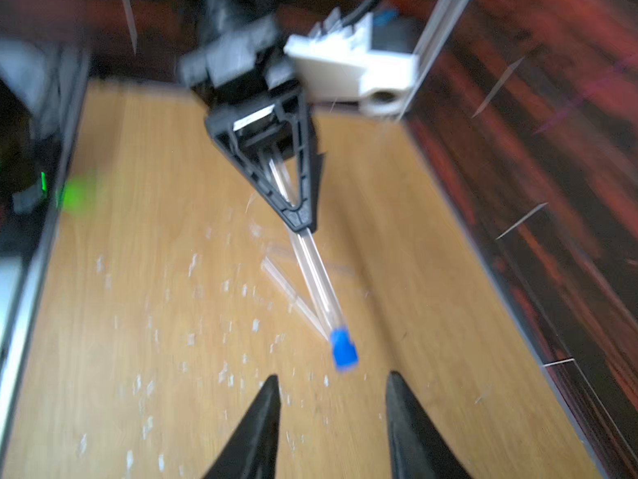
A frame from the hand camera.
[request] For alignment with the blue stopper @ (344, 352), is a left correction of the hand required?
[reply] Nope.
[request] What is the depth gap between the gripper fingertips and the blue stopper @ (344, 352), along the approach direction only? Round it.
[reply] Around 0.06 metres forward.
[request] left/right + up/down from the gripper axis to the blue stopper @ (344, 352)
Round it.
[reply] Shift 0.01 metres right and 0.05 metres down.
